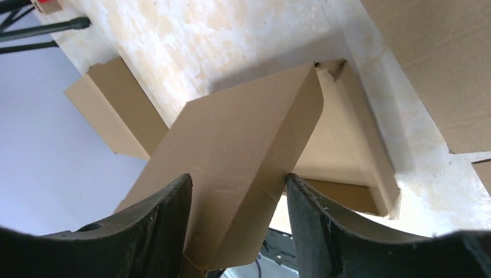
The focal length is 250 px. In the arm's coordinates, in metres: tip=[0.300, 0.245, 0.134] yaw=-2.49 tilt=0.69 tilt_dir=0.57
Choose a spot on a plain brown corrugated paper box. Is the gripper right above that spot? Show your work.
Plain brown corrugated paper box: at (435, 31)
Where the gripper would land: (239, 175)
Offset right in the image ≈ 0.052 m
Offset up in the image ≈ 0.073 m
Image right, in the arm's axes = (cos(yaw), sin(yaw)) = (cos(-2.49), sin(-2.49)) = (-0.795, -0.606)
Image up, in the arm's axes = (-sin(yaw), cos(yaw)) = (0.606, -0.795)
Move = offset right × image right + offset up × image up = 0.052 × (-0.795, -0.606) + 0.073 × (0.606, -0.795) = (0.003, -0.090) m
New position = tip + move = (0.300, 0.245) + (0.003, -0.090) = (0.303, 0.155) m
Distance to move = √(0.003² + (-0.090)²) = 0.090 m
Lined up (within 0.02 m)? 0.090 ≥ 0.02, so no
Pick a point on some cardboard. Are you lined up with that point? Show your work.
Cardboard: at (106, 95)
Where the gripper would land: (239, 175)
Offset right in the image ≈ -0.326 m
Offset up in the image ≈ -0.124 m (measured in the arm's xy plane; from this camera angle, the point appears above the landing spot)
Image right, in the arm's axes = (cos(yaw), sin(yaw)) = (cos(-2.49), sin(-2.49)) = (-0.795, -0.606)
Image up, in the arm's axes = (-sin(yaw), cos(yaw)) = (0.606, -0.795)
Move = offset right × image right + offset up × image up = -0.326 × (-0.795, -0.606) + (-0.124) × (0.606, -0.795) = (0.184, 0.296) m
New position = tip + move = (0.300, 0.245) + (0.184, 0.296) = (0.484, 0.541) m
Distance to move = √(0.184² + 0.296²) = 0.349 m
Lined up (within 0.02 m)? 0.349 ≥ 0.02, so no
